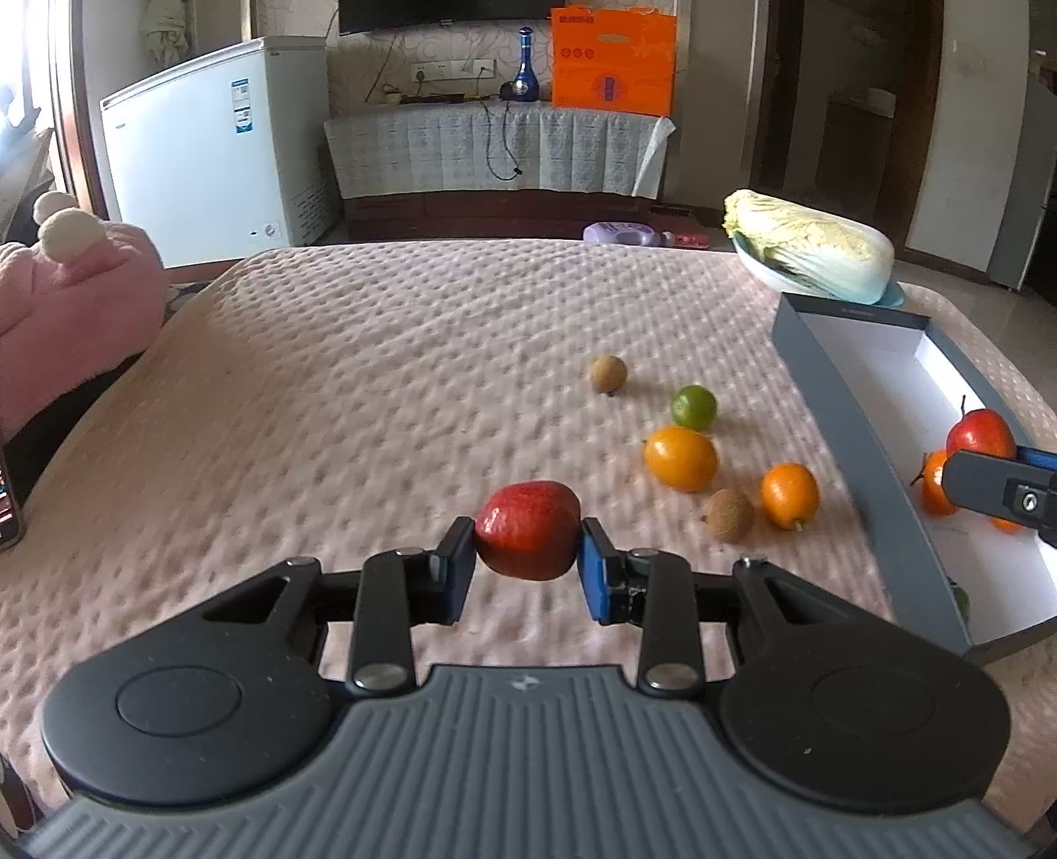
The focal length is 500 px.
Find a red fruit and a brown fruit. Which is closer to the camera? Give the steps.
Red fruit: at (527, 536), depth ≈ 14.0 cm
Brown fruit: at (608, 374), depth ≈ 30.5 cm
Comparison: 14.0 < 30.5
Closer: red fruit
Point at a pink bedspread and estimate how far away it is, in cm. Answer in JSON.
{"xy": [370, 397], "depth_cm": 30.7}
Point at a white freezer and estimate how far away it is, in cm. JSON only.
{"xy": [212, 166], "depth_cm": 131.5}
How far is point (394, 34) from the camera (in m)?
1.547
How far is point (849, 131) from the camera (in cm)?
231.4
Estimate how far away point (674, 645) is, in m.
0.067
